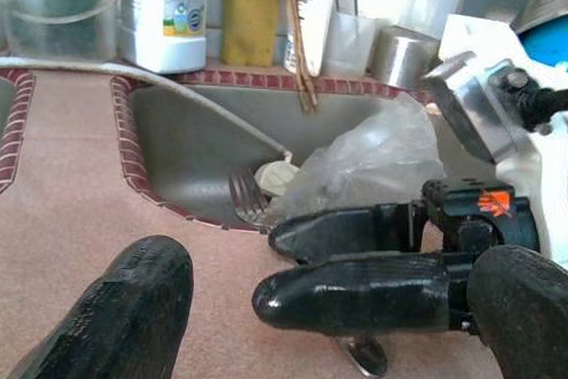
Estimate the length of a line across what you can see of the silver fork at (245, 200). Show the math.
True span ~ 3.9 cm
Opposite edges: (234, 206), (262, 192)
Span in pixels = sqrt((262 - 234)**2 + (206 - 192)**2) = 31 px
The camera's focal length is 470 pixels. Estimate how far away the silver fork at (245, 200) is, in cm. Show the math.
Depth = focal length * true span / span in pixels = 470 * 3.9 / 31 = 59.1 cm
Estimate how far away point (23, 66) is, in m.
0.423
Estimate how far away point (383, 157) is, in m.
0.533
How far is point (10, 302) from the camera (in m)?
0.183
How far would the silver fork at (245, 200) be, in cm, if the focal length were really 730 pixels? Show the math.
Depth = focal length * true span / span in pixels = 730 * 3.9 / 31 = 91.8 cm
